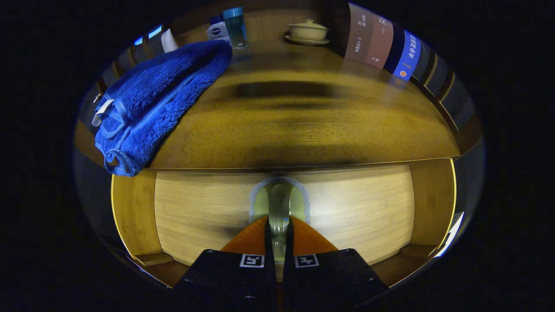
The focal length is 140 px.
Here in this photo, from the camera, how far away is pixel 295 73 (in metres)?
0.11

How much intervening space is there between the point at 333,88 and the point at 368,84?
0.05 meters

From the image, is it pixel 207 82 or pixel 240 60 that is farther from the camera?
pixel 240 60

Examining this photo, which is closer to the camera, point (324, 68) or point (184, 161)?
point (184, 161)

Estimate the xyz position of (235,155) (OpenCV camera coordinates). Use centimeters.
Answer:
(-2.6, -0.4, 7.8)

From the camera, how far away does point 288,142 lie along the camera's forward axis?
81mm

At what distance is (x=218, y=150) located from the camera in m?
0.08

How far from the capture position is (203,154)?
7.9cm

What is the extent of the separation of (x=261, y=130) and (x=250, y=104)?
29 mm

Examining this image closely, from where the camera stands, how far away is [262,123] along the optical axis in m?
0.09

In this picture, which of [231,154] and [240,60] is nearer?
[231,154]

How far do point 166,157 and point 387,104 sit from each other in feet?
0.63

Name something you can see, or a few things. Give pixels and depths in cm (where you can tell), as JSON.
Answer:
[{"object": "small lotion bottle", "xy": [217, 30]}, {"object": "countertop", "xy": [303, 130], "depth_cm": 8.3}, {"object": "upright handle", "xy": [279, 197]}, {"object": "blue fluffy towel", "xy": [156, 99]}, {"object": "saucer", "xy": [308, 41]}, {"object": "blue tumbler", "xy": [235, 27]}]

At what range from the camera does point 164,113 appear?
2.97 inches

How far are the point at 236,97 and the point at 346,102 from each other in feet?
0.28

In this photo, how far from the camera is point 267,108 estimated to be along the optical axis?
0.09 metres

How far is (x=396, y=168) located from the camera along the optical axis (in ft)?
0.24

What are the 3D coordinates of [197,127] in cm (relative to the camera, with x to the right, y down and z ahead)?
(-6.0, -2.9, 8.7)
